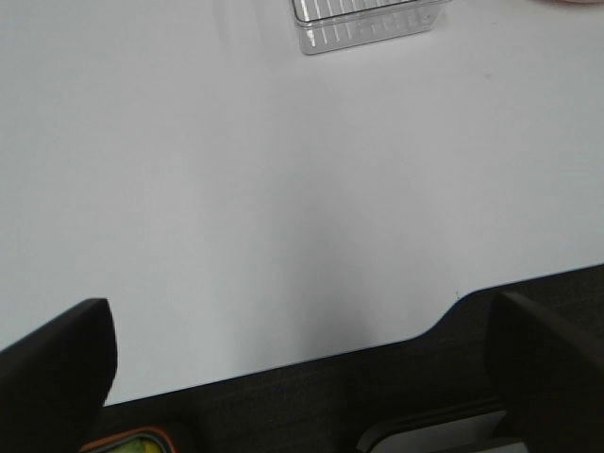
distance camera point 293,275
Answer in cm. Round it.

35

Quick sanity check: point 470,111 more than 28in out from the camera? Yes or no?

No

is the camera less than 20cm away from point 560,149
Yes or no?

No

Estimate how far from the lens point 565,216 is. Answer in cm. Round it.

37

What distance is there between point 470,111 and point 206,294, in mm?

262

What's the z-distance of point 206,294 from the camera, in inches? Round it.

14

